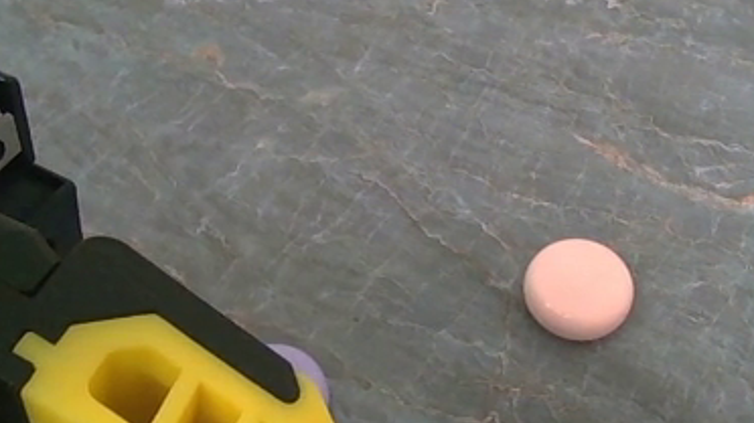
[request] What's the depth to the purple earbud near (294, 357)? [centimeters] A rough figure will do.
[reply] 33 centimeters
